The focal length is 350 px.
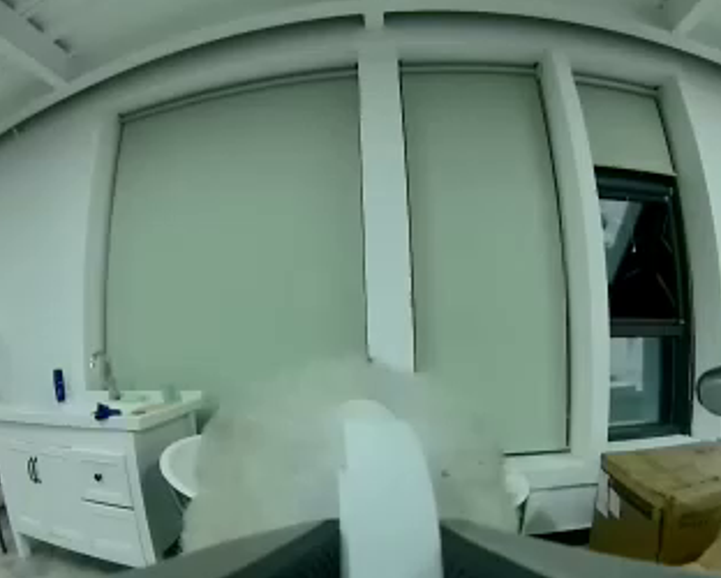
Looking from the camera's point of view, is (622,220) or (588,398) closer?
(588,398)

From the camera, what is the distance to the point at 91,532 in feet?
3.306

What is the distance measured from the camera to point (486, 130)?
5.603ft

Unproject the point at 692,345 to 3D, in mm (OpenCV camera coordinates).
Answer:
(1854, 244, 1482)

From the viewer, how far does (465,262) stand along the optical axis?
1.629 meters

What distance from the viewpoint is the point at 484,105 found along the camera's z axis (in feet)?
5.667

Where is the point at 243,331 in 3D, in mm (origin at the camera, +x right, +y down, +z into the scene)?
(-580, 203, 1677)

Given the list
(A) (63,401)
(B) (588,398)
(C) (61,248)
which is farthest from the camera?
(C) (61,248)

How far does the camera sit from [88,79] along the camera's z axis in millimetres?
1669

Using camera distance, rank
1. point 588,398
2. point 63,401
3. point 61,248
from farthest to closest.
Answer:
point 61,248 > point 63,401 > point 588,398

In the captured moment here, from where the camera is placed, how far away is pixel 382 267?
1521 millimetres

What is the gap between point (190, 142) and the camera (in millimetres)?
1864

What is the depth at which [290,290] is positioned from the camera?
1683 millimetres

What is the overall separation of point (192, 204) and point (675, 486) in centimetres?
241.4

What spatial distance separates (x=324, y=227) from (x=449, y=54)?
1.136m

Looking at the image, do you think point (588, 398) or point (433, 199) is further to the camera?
point (433, 199)

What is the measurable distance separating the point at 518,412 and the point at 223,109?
2.264 metres

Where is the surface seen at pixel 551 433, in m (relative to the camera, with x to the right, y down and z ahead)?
(0.943, 0.688, 1.479)

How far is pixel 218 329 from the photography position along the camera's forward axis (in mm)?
1692

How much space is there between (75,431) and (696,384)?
3.019m

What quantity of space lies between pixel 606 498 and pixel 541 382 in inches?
24.57

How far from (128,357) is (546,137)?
8.347 feet

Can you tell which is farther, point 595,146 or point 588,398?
point 595,146
